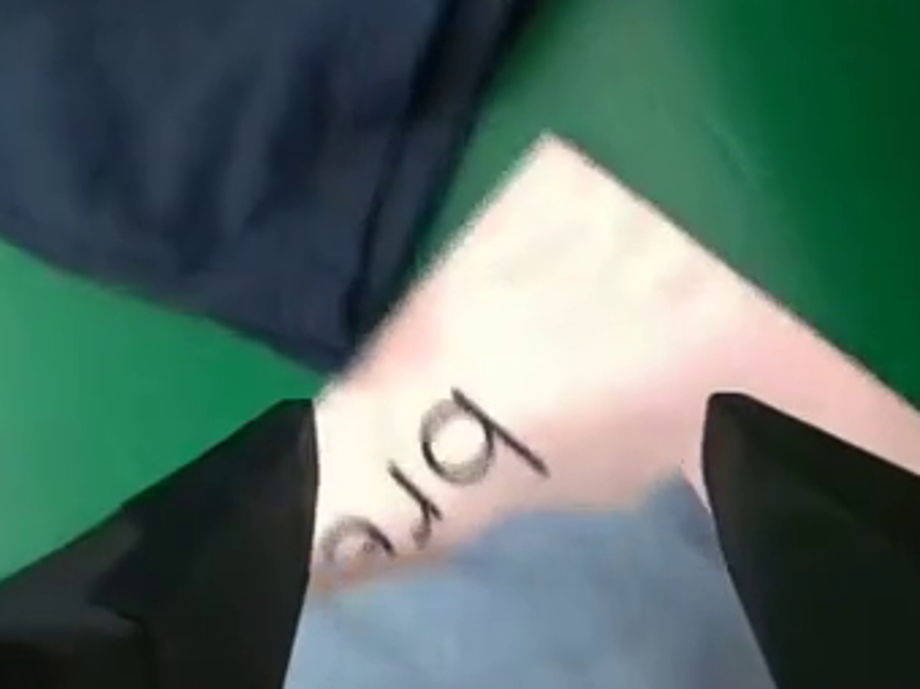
After going 3.7 in forward, am I still short of the white printed tote at (500, 329)?
yes
How much farther forward along the gripper's axis is the light blue cloth at (533, 655) than the fingertips, in inches?
approximately 1.3 in
In the robot's wrist image, does the tool tip move up or down to aim at the light blue cloth at (533, 655)?
down
In the left-right direction, how far is the light blue cloth at (533, 655) from the fingers, in inches?
right by 0.4 in
Within 0.87 in, is the end effector aimed at the white printed tote at (500, 329)?
no
